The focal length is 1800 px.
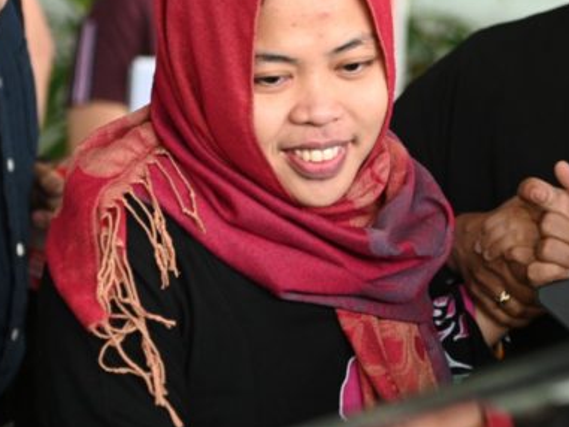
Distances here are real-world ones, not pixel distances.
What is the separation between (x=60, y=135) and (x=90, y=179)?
4758 mm

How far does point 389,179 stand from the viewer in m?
2.63

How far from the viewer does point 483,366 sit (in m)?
2.68

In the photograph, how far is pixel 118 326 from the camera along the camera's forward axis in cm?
234

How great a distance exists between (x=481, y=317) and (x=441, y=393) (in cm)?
138

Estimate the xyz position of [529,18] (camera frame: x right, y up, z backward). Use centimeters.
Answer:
(43, 34, -313)

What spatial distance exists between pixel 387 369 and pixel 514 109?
0.72 m

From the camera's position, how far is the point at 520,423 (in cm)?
139

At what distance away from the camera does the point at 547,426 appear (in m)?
1.39

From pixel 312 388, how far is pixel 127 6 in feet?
8.71

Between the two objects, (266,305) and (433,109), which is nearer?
(266,305)

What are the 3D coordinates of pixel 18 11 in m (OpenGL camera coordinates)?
(-0.46, 0.35, -3.14)

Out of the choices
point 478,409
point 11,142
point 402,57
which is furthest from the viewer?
point 402,57

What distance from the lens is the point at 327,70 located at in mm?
2455

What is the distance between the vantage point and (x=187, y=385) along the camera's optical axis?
2376 mm

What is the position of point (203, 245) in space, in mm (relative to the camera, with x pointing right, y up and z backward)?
(-109, -43, -2429)

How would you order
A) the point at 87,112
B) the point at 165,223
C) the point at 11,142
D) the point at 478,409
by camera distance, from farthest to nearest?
the point at 87,112 → the point at 11,142 → the point at 165,223 → the point at 478,409

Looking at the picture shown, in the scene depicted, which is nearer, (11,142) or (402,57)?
(11,142)

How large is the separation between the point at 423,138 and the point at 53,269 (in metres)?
0.88

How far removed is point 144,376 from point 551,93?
1.02m

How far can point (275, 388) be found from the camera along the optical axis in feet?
7.91

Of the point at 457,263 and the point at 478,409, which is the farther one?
the point at 457,263

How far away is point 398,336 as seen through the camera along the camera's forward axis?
2504 millimetres
